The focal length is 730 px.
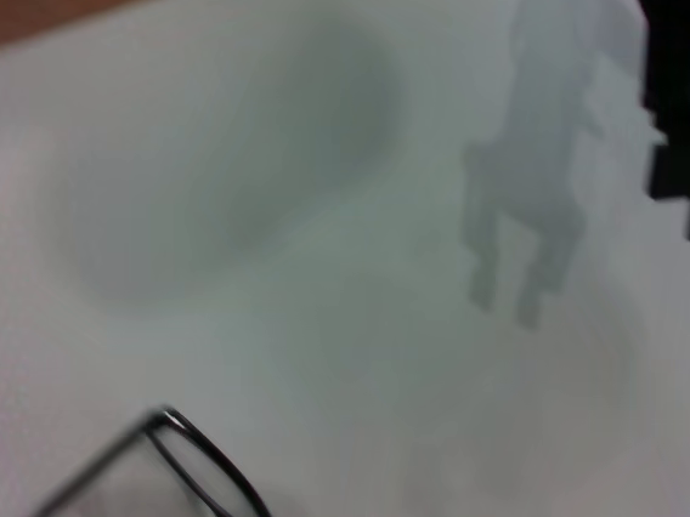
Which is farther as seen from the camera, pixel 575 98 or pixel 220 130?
pixel 575 98

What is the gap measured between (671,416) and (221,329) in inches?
12.29

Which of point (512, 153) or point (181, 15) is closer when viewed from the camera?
point (181, 15)

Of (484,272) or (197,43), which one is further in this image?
(484,272)

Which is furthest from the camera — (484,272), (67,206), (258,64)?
(484,272)

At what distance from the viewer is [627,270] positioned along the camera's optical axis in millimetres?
457

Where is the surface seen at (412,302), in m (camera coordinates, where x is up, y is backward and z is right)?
(-0.022, -0.364, 0.033)

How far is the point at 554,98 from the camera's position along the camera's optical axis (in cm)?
43.9

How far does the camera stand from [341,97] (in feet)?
1.148

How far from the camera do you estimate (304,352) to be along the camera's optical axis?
1.067ft

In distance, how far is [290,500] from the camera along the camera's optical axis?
314mm

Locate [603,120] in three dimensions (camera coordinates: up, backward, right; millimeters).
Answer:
(86, -462, 161)

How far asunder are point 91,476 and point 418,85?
23.9 centimetres

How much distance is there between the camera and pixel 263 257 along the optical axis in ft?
1.042

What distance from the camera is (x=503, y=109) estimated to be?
0.413m

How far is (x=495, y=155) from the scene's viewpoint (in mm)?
406

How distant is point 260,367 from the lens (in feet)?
1.023

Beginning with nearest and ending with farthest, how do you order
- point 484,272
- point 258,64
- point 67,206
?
point 67,206 < point 258,64 < point 484,272

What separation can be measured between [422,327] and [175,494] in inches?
5.64

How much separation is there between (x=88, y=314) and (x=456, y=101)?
0.222m

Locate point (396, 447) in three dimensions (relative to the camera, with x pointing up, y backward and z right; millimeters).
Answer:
(-90, -349, 25)

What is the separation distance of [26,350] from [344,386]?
0.451ft

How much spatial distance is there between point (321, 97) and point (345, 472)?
0.565 feet
